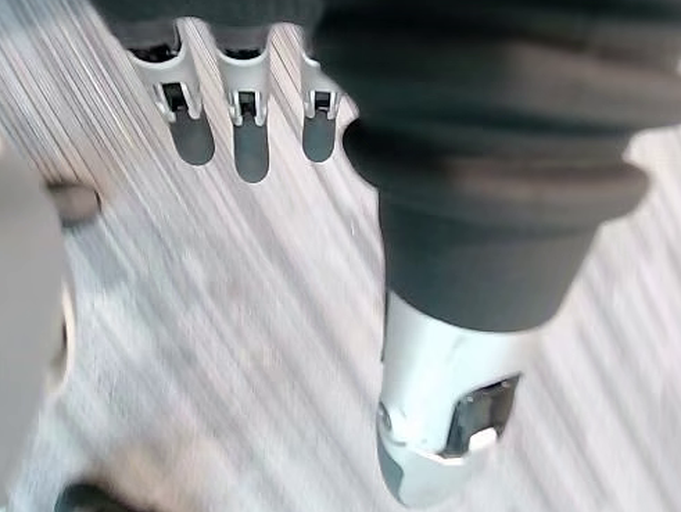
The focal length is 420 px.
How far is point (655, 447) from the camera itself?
878 millimetres

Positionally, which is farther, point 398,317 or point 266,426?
point 266,426

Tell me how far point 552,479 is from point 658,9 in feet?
2.96

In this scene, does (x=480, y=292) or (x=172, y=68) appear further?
(x=172, y=68)

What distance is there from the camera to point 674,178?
3.046ft

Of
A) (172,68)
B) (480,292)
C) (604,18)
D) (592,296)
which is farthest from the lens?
(592,296)

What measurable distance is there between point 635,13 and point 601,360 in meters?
0.91

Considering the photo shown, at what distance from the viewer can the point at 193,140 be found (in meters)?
0.17

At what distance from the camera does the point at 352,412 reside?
647 mm

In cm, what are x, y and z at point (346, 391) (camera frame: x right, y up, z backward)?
(0.7, -20.4, -64.1)

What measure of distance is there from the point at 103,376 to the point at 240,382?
0.572ft

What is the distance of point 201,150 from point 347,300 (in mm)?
482

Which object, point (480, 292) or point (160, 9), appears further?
point (480, 292)

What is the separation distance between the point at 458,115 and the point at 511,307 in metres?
0.06

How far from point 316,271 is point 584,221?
1.798 ft

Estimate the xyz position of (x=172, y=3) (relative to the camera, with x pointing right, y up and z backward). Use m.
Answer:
(-0.031, 0.047, -0.076)

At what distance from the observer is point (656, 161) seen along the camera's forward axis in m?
0.91

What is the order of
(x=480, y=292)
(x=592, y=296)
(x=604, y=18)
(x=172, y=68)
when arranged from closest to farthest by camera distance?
(x=604, y=18) → (x=480, y=292) → (x=172, y=68) → (x=592, y=296)

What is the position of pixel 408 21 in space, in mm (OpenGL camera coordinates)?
(9, 31, -55)

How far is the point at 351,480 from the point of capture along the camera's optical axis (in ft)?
2.12

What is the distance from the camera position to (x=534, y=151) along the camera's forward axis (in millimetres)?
67

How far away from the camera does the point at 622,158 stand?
0.272 feet

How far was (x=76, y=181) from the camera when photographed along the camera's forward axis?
497mm
